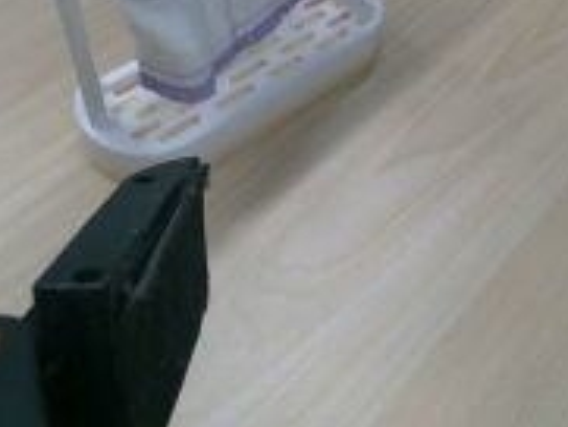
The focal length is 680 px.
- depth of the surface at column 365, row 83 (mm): 343
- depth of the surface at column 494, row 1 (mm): 384
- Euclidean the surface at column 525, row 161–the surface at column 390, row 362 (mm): 124
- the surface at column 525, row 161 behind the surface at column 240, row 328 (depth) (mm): 49
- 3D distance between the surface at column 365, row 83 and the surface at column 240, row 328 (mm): 146
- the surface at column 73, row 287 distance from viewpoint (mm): 70
